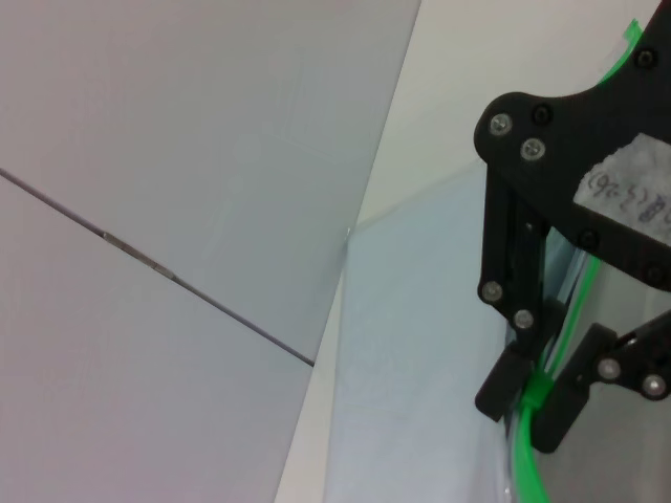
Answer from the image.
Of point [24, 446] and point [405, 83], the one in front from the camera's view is point [24, 446].
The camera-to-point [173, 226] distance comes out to 39.2 centimetres.
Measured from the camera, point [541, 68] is 43.6 centimetres away.
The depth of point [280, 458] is 42.6 centimetres.
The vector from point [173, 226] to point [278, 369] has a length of 12.1 centimetres.
